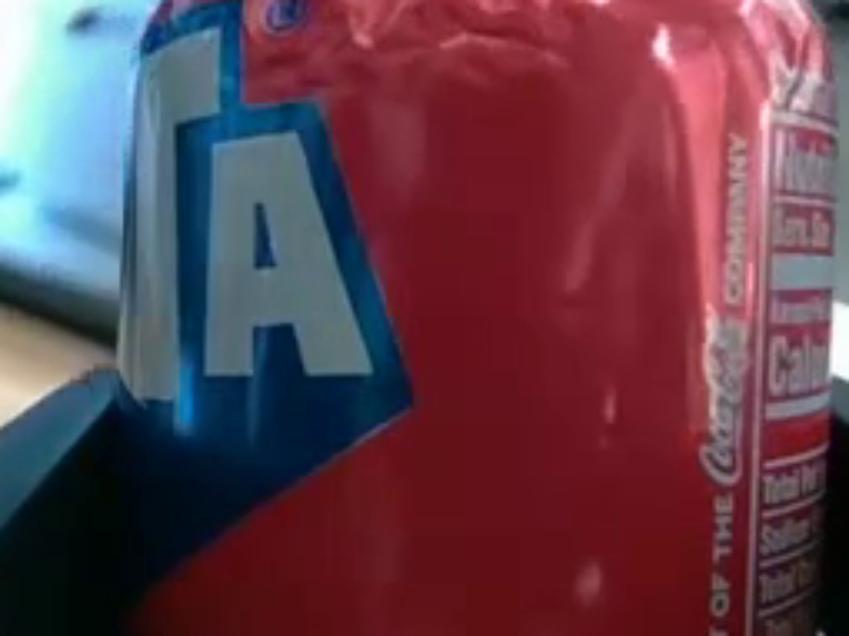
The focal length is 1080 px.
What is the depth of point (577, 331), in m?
0.07
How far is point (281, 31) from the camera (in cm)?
7.7
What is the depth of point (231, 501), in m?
0.07
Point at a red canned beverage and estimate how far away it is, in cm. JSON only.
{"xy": [481, 258], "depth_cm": 7.2}
